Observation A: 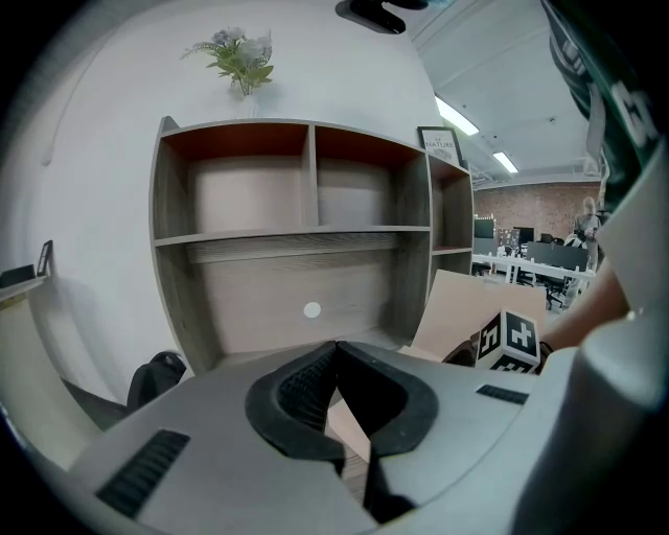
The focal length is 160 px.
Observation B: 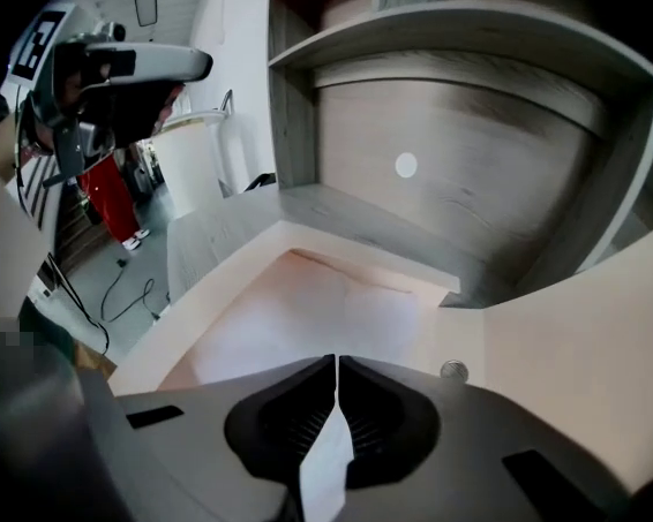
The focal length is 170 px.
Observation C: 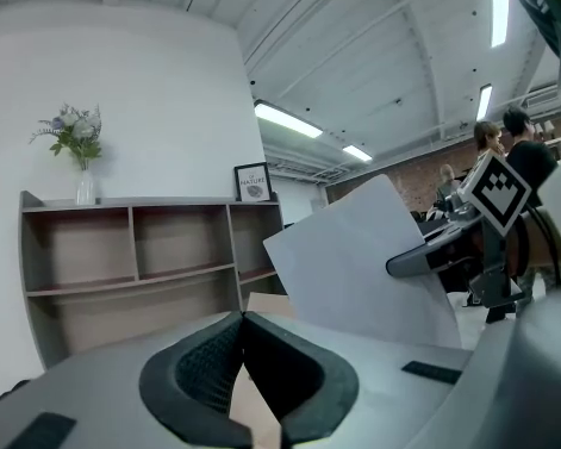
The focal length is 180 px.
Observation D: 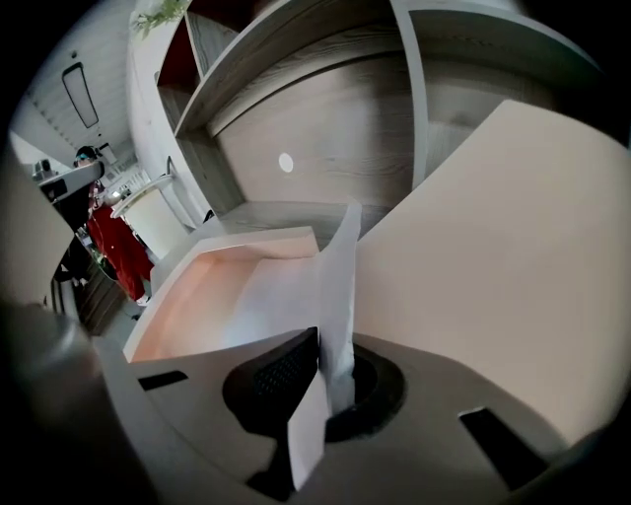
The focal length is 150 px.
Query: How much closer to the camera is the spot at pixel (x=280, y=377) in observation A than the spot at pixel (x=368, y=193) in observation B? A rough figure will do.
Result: 362 millimeters
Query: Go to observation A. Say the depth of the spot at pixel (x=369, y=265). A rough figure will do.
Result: Around 492 millimeters
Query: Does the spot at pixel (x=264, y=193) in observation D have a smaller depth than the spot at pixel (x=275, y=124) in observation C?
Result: Yes
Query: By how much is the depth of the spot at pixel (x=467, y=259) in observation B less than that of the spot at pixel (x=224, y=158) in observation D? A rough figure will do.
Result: 175 millimeters
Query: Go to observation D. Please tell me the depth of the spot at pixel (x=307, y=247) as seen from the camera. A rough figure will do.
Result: Around 209 millimeters
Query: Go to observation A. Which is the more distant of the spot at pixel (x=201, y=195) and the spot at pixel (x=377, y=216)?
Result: The spot at pixel (x=377, y=216)
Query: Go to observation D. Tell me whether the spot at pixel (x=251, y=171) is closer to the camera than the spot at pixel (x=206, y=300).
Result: No
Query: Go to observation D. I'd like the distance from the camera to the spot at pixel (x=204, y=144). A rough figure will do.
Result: Around 383 millimeters
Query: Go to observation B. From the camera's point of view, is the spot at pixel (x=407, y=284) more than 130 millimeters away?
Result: Yes
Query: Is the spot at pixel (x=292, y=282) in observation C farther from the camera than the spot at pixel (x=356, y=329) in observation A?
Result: No
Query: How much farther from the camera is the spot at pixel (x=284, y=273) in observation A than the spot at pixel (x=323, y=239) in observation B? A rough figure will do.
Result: 201 millimeters
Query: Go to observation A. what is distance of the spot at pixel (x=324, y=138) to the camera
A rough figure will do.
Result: Around 302 millimeters
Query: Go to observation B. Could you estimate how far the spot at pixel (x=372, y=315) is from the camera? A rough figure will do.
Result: Around 190 millimeters
